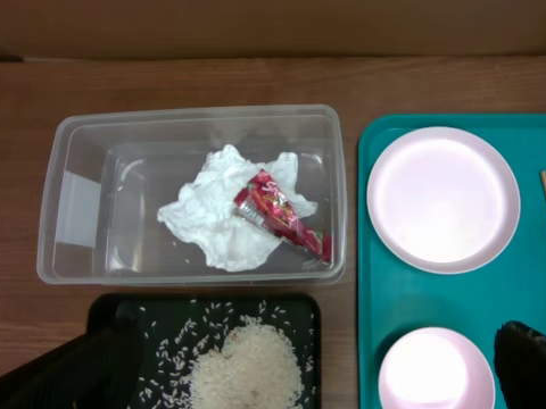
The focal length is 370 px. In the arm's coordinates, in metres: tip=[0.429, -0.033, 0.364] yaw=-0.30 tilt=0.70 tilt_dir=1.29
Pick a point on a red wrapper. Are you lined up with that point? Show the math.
Red wrapper: at (265, 208)
Going straight down, the gripper lands at: (324, 305)
Error right in the image ≈ -0.068 m
Error up in the image ≈ 0.109 m
Image right, in the arm's axes = (cos(yaw), sin(yaw)) = (cos(-0.30), sin(-0.30)) = (0.955, -0.296)
Image up, in the arm's axes = (-sin(yaw), cos(yaw)) = (0.296, 0.955)
Move = error right × image right + error up × image up = -0.068 × (0.955, -0.296) + 0.109 × (0.296, 0.955) = (-0.033, 0.124) m
Target = tip + move = (0.429, -0.033) + (-0.033, 0.124) = (0.396, 0.091) m
Distance to move = √((-0.033)² + 0.124²) = 0.128 m
Lined up (within 0.02 m)? 0.128 ≥ 0.02, so no
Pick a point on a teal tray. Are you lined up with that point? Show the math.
Teal tray: at (515, 290)
Going straight down, the gripper lands at: (324, 305)
Error right in the image ≈ 0.233 m
Error up in the image ≈ 0.019 m
Image right, in the arm's axes = (cos(yaw), sin(yaw)) = (cos(-0.30), sin(-0.30)) = (0.955, -0.296)
Image up, in the arm's axes = (-sin(yaw), cos(yaw)) = (0.296, 0.955)
Move = error right × image right + error up × image up = 0.233 × (0.955, -0.296) + 0.019 × (0.296, 0.955) = (0.228, -0.051) m
Target = tip + move = (0.429, -0.033) + (0.228, -0.051) = (0.657, -0.084) m
Distance to move = √(0.228² + (-0.051)²) = 0.234 m
Lined up (within 0.02 m)? 0.234 ≥ 0.02, so no
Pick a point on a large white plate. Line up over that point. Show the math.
Large white plate: at (441, 185)
Going straight down, the gripper lands at: (324, 305)
Error right in the image ≈ 0.151 m
Error up in the image ≈ 0.150 m
Image right, in the arm's axes = (cos(yaw), sin(yaw)) = (cos(-0.30), sin(-0.30)) = (0.955, -0.296)
Image up, in the arm's axes = (-sin(yaw), cos(yaw)) = (0.296, 0.955)
Move = error right × image right + error up × image up = 0.151 × (0.955, -0.296) + 0.150 × (0.296, 0.955) = (0.189, 0.099) m
Target = tip + move = (0.429, -0.033) + (0.189, 0.099) = (0.618, 0.066) m
Distance to move = √(0.189² + 0.099²) = 0.213 m
Lined up to begin with (within 0.02 m)? 0.213 ≥ 0.02, so no
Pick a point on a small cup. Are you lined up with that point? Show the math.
Small cup: at (437, 376)
Going straight down, the gripper lands at: (324, 305)
Error right in the image ≈ 0.129 m
Error up in the image ≈ -0.078 m
Image right, in the arm's axes = (cos(yaw), sin(yaw)) = (cos(-0.30), sin(-0.30)) = (0.955, -0.296)
Image up, in the arm's axes = (-sin(yaw), cos(yaw)) = (0.296, 0.955)
Move = error right × image right + error up × image up = 0.129 × (0.955, -0.296) + (-0.078) × (0.296, 0.955) = (0.100, -0.113) m
Target = tip + move = (0.429, -0.033) + (0.100, -0.113) = (0.529, -0.146) m
Distance to move = √(0.100² + (-0.113)²) = 0.151 m
Lined up (within 0.02 m)? 0.151 ≥ 0.02, so no
